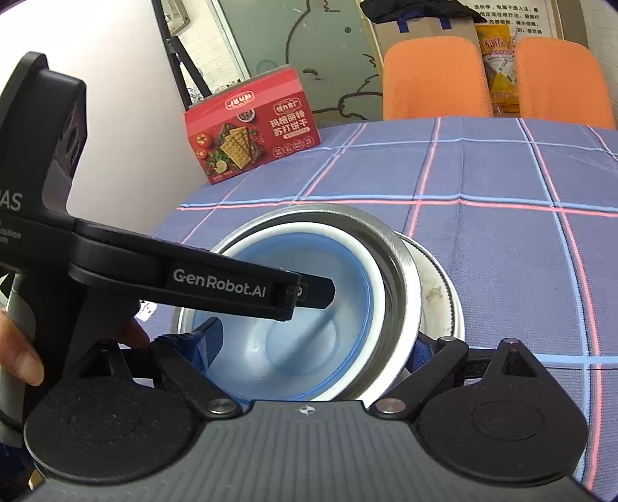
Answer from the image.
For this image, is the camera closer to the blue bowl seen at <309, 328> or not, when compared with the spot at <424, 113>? Yes.
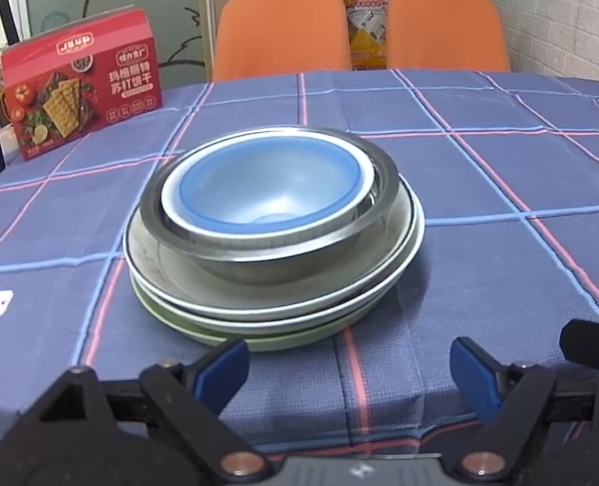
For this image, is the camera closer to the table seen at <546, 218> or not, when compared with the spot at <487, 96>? Yes.
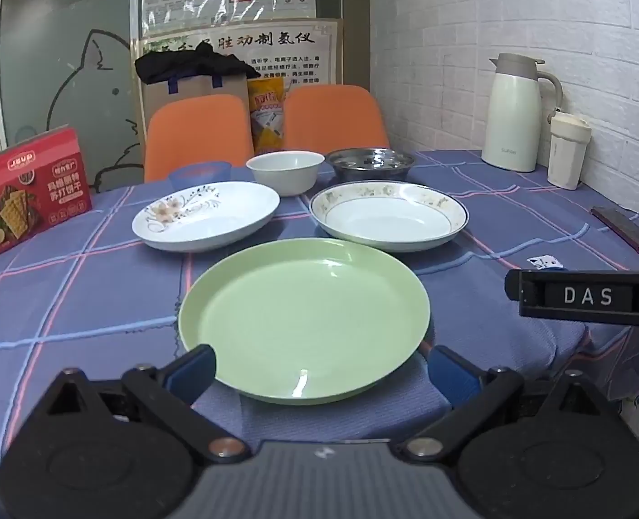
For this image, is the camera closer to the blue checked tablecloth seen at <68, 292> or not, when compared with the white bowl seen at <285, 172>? Yes.
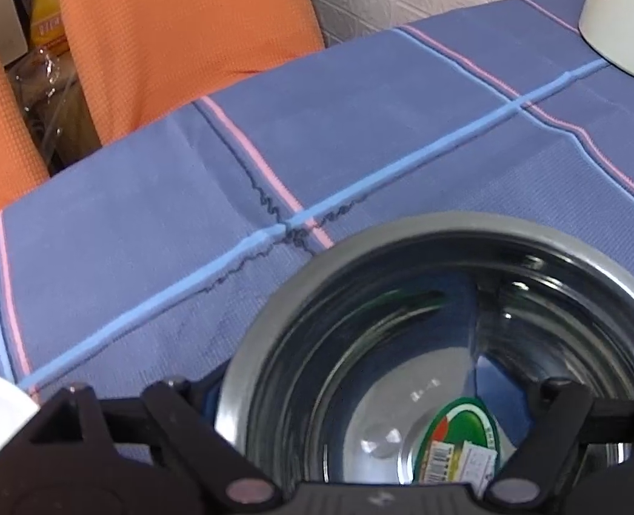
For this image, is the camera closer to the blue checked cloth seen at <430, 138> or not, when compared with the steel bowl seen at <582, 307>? No.
